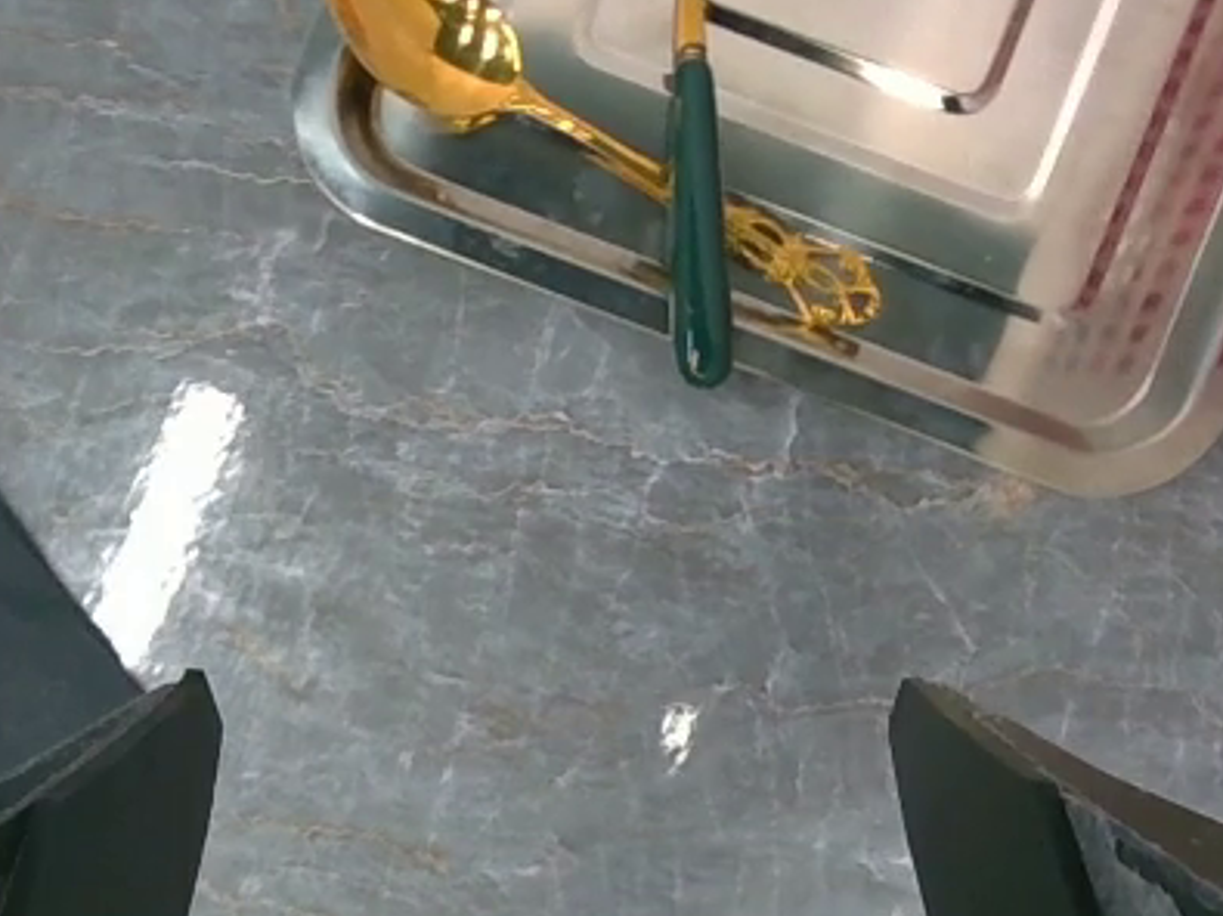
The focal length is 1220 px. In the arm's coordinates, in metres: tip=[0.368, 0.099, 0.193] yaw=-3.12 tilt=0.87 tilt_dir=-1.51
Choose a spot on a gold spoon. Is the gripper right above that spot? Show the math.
Gold spoon: at (431, 38)
Where the gripper would land: (583, 627)
Offset right in the image ≈ -0.037 m
Offset up in the image ≈ 0.151 m
Image right, in the arm's axes = (cos(yaw), sin(yaw)) = (cos(-3.12), sin(-3.12)) = (-1.000, -0.022)
Image up, in the arm's axes = (-sin(yaw), cos(yaw)) = (0.022, -1.000)
Move = offset right * image right + offset up * image up = -0.037 * (-1.000, -0.022) + 0.151 * (0.022, -1.000) = (0.040, -0.150) m
New position = tip + move = (0.368, 0.099) + (0.040, -0.150) = (0.408, -0.051) m
Distance to move = sqrt(0.040^2 + (-0.150)^2) = 0.155 m
Lined up (within 0.02 m)? 0.155 >= 0.02, so no
